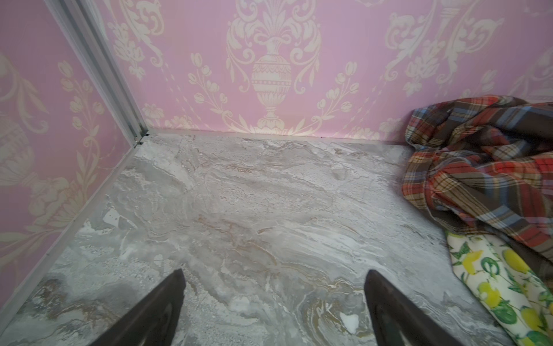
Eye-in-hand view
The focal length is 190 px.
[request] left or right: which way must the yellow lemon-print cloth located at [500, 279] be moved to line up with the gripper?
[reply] Left
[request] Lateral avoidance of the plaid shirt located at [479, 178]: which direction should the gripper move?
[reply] Left
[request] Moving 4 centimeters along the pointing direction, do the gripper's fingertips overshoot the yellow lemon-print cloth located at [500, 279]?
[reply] No
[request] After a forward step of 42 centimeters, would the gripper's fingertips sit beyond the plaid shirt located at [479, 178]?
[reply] Yes
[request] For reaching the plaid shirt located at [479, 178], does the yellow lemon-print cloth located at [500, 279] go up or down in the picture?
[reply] Up
